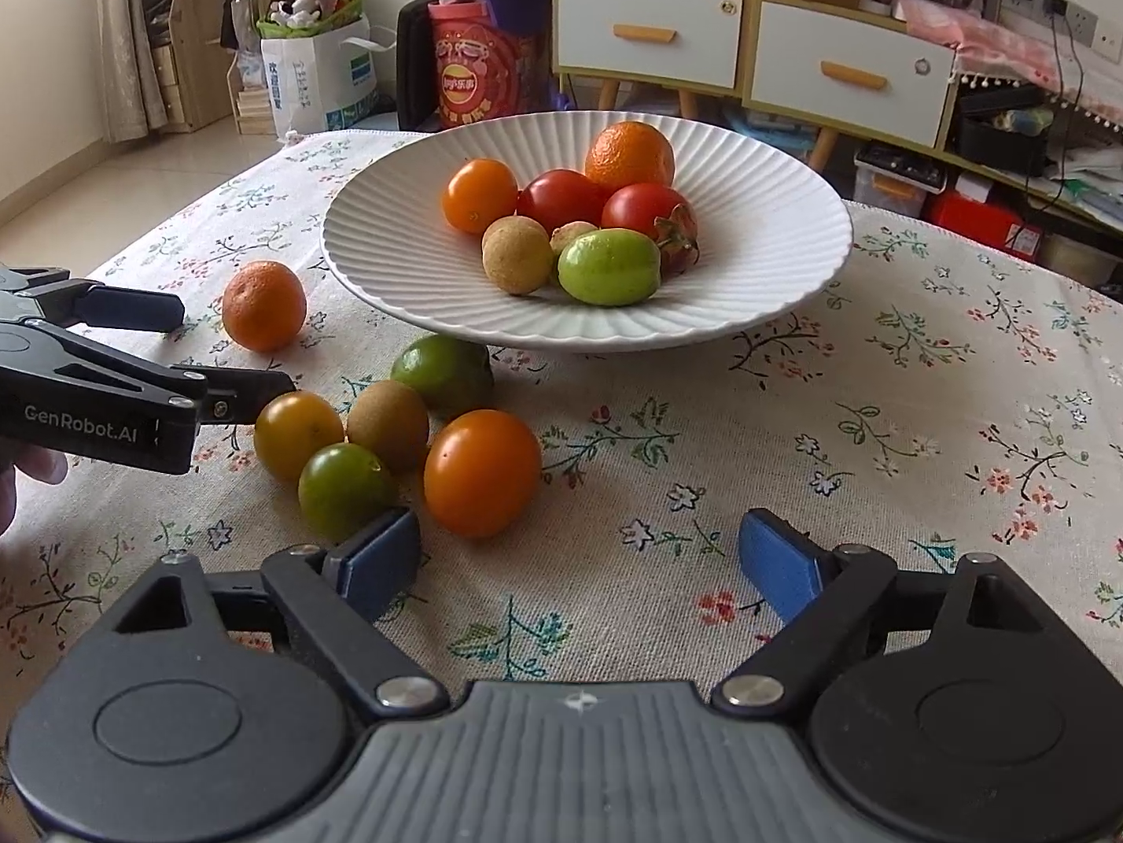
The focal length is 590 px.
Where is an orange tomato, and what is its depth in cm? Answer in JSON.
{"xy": [483, 471], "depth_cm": 14.0}
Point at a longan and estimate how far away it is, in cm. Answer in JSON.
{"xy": [387, 423], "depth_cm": 15.5}
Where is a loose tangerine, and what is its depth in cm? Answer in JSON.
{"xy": [263, 305], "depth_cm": 19.7}
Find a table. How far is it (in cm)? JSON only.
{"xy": [977, 417], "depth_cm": 18.5}
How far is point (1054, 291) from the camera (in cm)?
24.9
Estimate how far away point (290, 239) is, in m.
0.282
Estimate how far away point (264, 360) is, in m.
0.207
